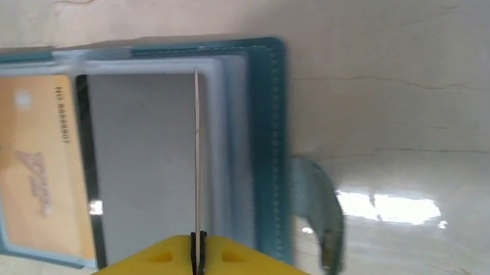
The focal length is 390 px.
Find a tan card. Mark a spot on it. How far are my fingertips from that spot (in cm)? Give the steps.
Where the fingertips would meet: pixel (198, 258), depth ≈ 9.3 cm
Tan card: pixel (27, 111), depth ≈ 16.9 cm
Forward = object depth - fingertip depth = 16.9 - 9.3 = 7.6 cm
Right of the fingertips ≈ -7.4 cm
Down from the fingertips ≈ -3.6 cm
Total distance = sqrt(forward^2 + right^2 + down^2) = sqrt(7.6^2 + (-7.4)^2 + (-3.6)^2) = 11.2 cm
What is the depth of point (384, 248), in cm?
12.6
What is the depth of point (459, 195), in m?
0.113
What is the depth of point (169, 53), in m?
0.141
